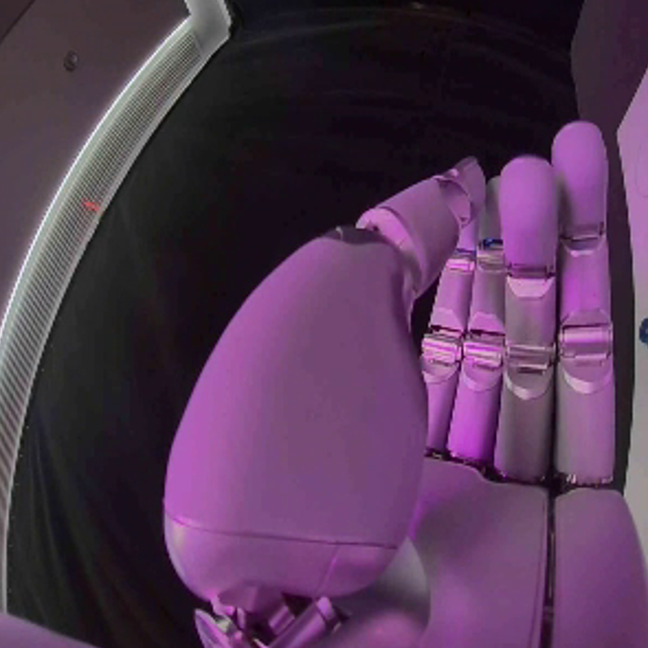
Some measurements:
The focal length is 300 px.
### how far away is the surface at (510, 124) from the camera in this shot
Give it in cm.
52 cm

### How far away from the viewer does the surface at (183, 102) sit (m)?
1.01 m

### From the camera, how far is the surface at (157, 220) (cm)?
80 cm

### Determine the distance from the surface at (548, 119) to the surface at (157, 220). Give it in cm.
106 cm

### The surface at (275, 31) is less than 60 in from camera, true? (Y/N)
Y

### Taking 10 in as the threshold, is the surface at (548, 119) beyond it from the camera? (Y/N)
Y

